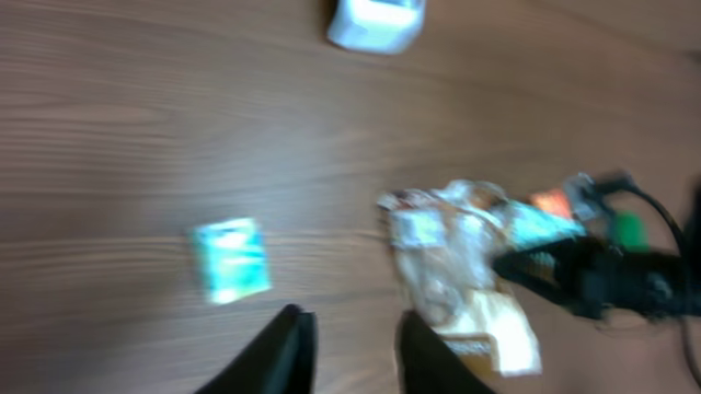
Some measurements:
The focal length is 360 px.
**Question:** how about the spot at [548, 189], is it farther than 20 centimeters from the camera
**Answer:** yep

